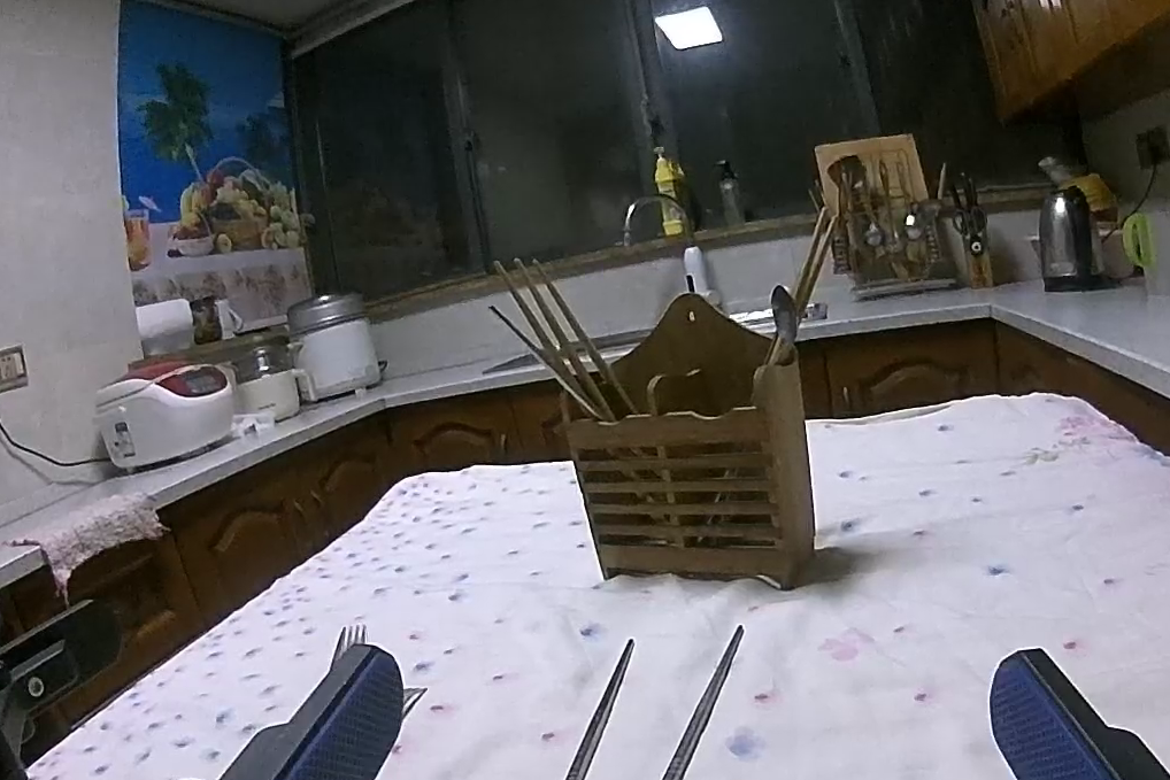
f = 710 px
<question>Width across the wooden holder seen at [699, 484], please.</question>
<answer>~0.158 meters</answer>
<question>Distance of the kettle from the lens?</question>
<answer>~1.311 meters</answer>
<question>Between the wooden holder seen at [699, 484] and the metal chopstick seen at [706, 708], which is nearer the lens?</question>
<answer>The metal chopstick</answer>
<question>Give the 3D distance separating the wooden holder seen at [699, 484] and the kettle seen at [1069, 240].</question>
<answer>~1.263 meters</answer>
